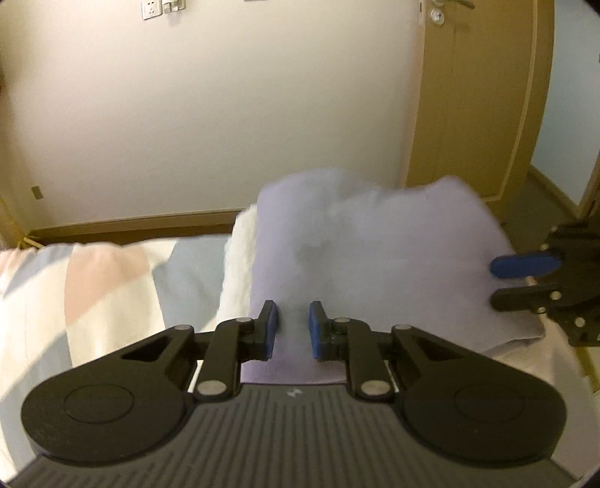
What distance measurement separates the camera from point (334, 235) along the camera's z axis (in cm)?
20.4

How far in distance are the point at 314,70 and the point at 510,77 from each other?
800 millimetres

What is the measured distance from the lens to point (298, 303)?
161 millimetres

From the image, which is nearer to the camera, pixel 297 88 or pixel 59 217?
pixel 297 88

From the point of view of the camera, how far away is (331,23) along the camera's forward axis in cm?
81.0

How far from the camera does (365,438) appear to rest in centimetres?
4.5

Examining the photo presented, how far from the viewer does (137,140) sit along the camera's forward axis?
1045 millimetres

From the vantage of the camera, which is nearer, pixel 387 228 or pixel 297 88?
pixel 387 228

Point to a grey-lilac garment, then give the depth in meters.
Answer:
(375, 255), 0.191 meters

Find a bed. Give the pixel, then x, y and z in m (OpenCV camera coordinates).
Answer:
(113, 285), at (-0.216, 0.053, 0.283)

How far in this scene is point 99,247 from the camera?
13.19 inches

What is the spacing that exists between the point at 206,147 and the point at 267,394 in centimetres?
119.4

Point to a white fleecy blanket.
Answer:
(236,270)

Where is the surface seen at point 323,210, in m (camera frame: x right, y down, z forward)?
(0.023, -0.024, 0.221)

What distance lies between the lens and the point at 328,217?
216mm

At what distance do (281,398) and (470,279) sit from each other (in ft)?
0.537

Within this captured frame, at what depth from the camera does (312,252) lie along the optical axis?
0.629 feet

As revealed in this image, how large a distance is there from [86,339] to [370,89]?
1.178 m

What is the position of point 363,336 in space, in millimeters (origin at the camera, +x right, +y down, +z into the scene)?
(23, 32, 90)

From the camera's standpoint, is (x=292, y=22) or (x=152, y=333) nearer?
(x=152, y=333)
